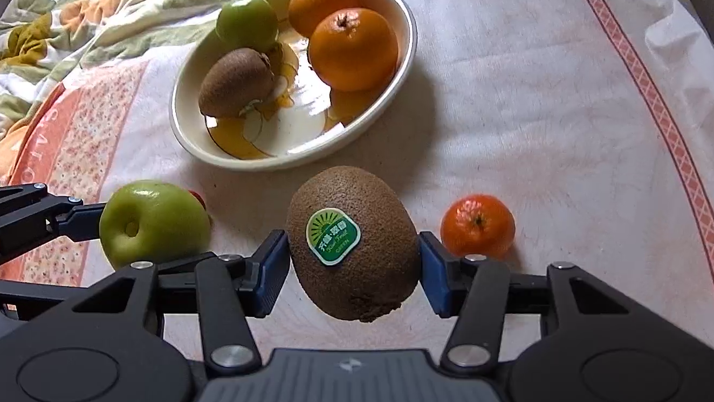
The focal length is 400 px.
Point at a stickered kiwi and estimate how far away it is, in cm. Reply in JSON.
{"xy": [352, 242], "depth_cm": 12.1}
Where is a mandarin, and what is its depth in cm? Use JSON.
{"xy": [476, 225], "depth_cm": 18.8}
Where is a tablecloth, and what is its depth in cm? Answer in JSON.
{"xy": [532, 93], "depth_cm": 25.7}
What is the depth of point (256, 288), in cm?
9.5
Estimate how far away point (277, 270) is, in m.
0.12
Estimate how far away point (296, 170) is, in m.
0.27
